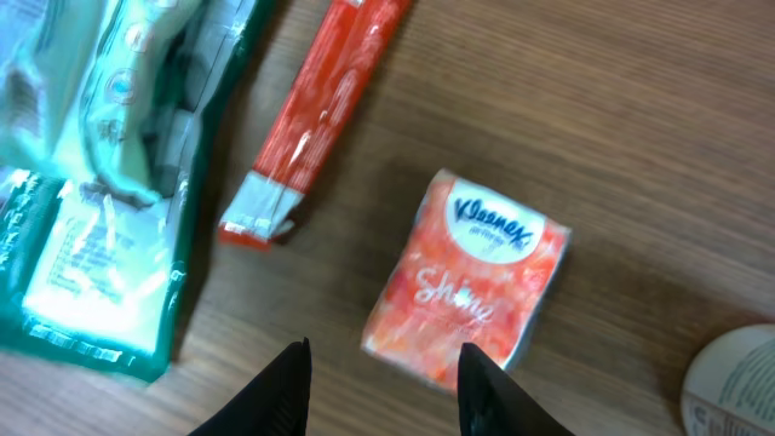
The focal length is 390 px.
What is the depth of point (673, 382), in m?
0.16
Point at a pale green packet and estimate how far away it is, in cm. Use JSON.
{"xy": [95, 252], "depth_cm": 17.1}
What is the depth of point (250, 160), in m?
0.18
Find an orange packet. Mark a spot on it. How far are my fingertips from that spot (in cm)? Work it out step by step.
Where the fingertips would meet: pixel (382, 361), depth ≈ 9.5 cm
Orange packet: pixel (359, 24), depth ≈ 16.4 cm
Forward = object depth - fingertip depth = 16.4 - 9.5 = 6.9 cm
Right of the fingertips ≈ -1.0 cm
Down from the fingertips ≈ -11.5 cm
Total distance = √(forward² + right² + down²) = √(6.9² + (-1.0)² + (-11.5)²) = 13.4 cm
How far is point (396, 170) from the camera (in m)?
0.17
